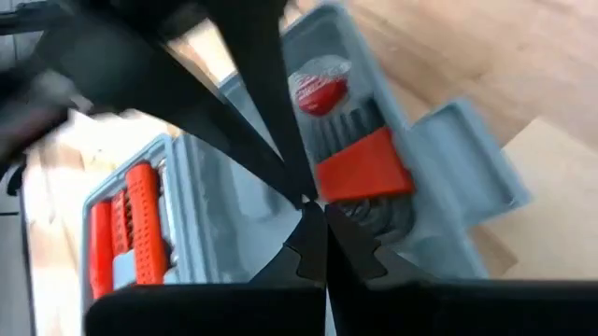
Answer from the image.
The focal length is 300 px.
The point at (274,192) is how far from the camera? about 164 mm
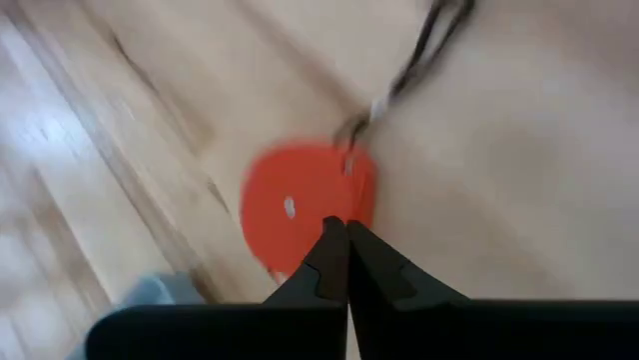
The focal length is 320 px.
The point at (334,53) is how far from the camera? about 147 mm
